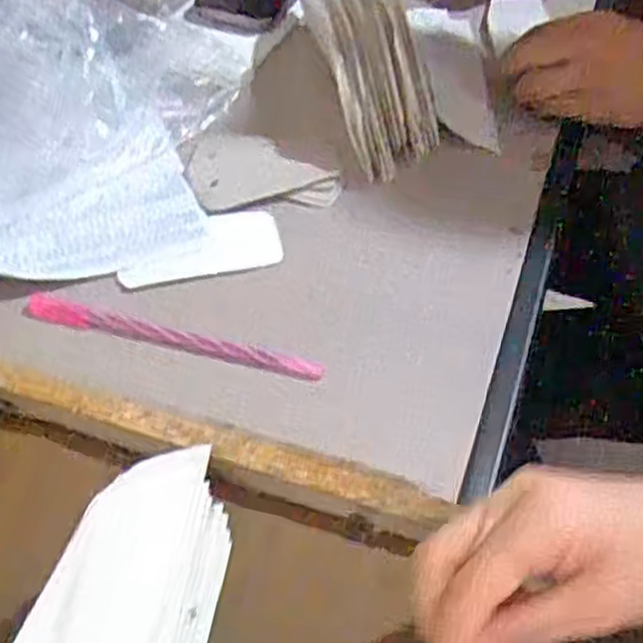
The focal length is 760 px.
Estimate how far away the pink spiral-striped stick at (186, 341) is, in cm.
44.5
